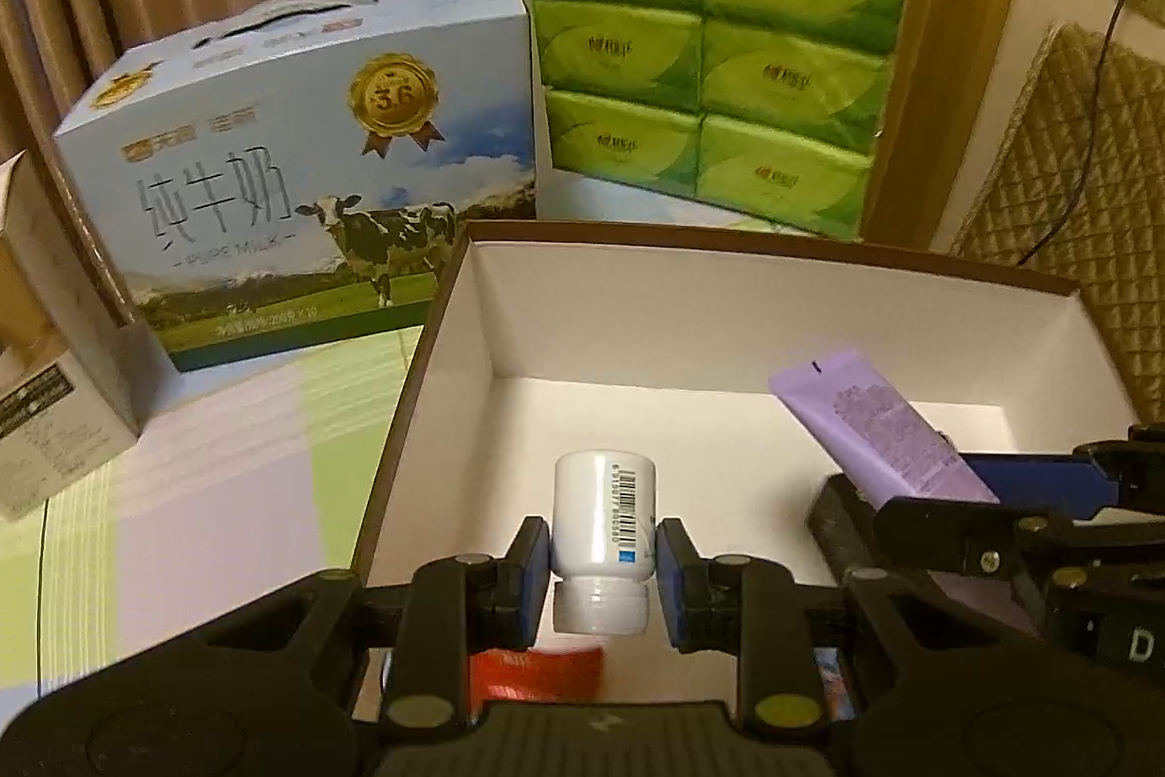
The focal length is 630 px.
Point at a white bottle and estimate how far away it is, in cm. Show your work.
Position in the image: (603, 518)
Endpoints: (603, 449), (603, 635)
Apparent span = 635 - 449 = 186 px
Real span ≈ 4.4 cm
Distance from the camera = focal length * real span / apparent span = 630 * 4.4 / 186 = 14.9 cm
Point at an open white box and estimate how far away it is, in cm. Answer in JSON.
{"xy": [707, 316], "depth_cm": 32.4}
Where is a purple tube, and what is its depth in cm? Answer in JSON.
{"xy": [875, 426], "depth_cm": 16.5}
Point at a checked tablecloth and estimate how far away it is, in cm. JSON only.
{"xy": [202, 485], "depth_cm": 32.0}
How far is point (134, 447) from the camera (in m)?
0.33
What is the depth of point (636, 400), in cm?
36.6
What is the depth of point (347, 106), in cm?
27.9
